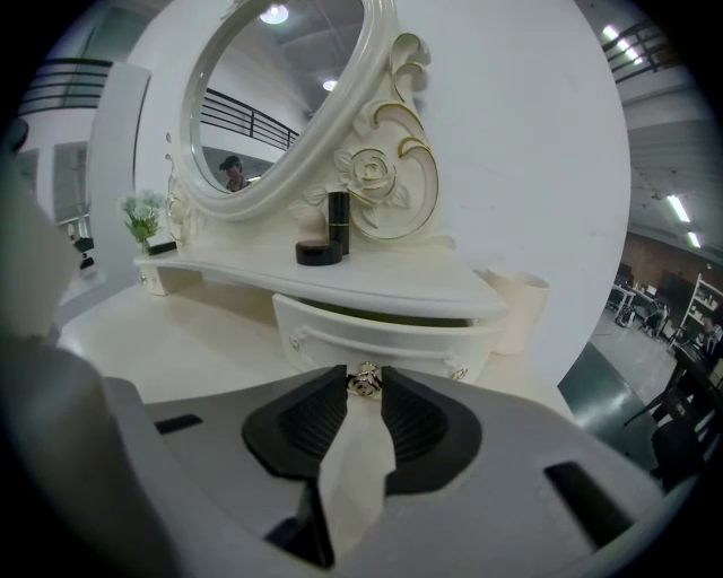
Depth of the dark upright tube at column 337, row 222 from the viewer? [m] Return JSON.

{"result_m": 0.194}

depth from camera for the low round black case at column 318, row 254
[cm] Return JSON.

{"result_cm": 16.4}

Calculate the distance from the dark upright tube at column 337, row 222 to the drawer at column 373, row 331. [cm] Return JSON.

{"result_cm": 13.9}

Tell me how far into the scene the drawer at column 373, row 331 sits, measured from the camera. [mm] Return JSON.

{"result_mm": 111}

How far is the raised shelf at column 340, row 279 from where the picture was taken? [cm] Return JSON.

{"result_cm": 13.6}

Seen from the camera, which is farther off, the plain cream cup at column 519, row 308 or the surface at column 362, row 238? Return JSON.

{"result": "surface at column 362, row 238"}

